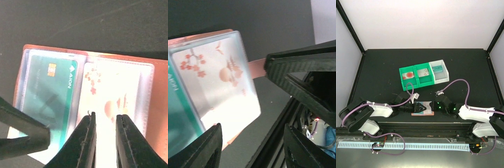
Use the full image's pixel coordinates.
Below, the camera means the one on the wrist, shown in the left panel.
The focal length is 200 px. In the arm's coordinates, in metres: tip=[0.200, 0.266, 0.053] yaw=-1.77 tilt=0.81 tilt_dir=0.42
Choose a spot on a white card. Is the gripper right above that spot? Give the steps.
White card: at (114, 82)
Where the gripper would land: (136, 116)
Error right in the image ≈ -0.015 m
Error up in the image ≈ 0.024 m
Image right, in the arm's axes = (cos(yaw), sin(yaw)) = (cos(-1.77), sin(-1.77)) = (-0.198, -0.980)
Image up, in the arm's axes = (-sin(yaw), cos(yaw)) = (0.980, -0.198)
Move = error right × image right + error up × image up = -0.015 × (-0.198, -0.980) + 0.024 × (0.980, -0.198) = (0.026, 0.010) m
New position = tip + move = (0.200, 0.266) + (0.026, 0.010) = (0.226, 0.276) m
Distance to move = √(0.026² + 0.010²) = 0.028 m
Lined up (within 0.02 m)? 0.028 ≥ 0.02, so no
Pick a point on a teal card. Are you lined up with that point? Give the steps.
Teal card: at (49, 89)
Where the gripper would land: (136, 116)
Error right in the image ≈ -0.077 m
Error up in the image ≈ 0.019 m
Image right, in the arm's axes = (cos(yaw), sin(yaw)) = (cos(-1.77), sin(-1.77)) = (-0.198, -0.980)
Image up, in the arm's axes = (-sin(yaw), cos(yaw)) = (0.980, -0.198)
Move = error right × image right + error up × image up = -0.077 × (-0.198, -0.980) + 0.019 × (0.980, -0.198) = (0.034, 0.072) m
New position = tip + move = (0.200, 0.266) + (0.034, 0.072) = (0.234, 0.338) m
Distance to move = √(0.034² + 0.072²) = 0.080 m
Lined up (within 0.02 m)? 0.080 ≥ 0.02, so no
